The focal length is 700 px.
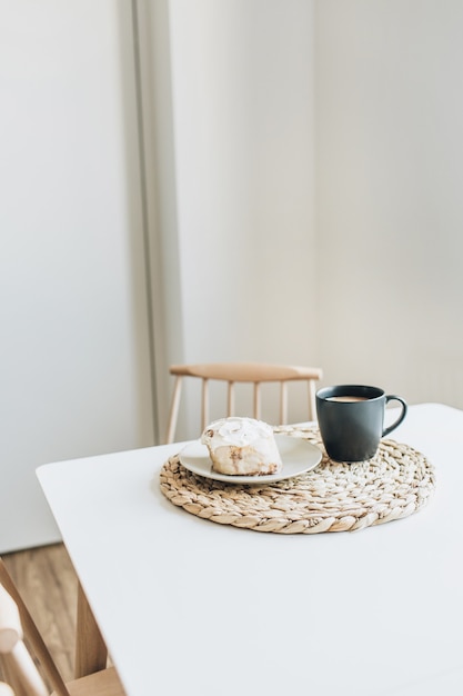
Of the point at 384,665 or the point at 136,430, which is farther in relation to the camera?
the point at 136,430

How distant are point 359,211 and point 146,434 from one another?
107cm

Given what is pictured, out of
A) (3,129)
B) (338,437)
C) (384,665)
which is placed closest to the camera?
(384,665)

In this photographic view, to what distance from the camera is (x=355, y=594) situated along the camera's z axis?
2.32ft

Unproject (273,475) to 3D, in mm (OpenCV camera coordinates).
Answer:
(58, 175, 962)

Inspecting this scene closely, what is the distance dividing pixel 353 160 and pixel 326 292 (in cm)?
47

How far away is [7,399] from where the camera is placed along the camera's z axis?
7.52 feet

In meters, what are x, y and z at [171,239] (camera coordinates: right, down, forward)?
(-0.20, -0.36, 2.35)

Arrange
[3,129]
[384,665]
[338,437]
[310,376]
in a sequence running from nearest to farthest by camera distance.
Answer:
[384,665] → [338,437] → [310,376] → [3,129]

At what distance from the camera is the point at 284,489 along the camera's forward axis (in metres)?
0.94

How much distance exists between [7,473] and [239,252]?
1.07 meters

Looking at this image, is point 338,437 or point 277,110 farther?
point 277,110

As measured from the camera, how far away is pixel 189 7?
2188 mm

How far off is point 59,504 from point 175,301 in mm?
1453

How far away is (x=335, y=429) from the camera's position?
101 cm

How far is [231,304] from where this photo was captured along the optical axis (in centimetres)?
241

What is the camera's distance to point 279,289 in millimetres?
2465

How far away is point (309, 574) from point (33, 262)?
1753 mm

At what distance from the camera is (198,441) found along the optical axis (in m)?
1.12

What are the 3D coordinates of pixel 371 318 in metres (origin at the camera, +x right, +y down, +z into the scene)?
(0.45, -0.09, 2.23)

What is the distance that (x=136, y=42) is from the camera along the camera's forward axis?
231 centimetres

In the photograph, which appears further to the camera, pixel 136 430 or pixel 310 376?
pixel 136 430

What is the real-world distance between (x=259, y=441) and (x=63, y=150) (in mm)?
1604
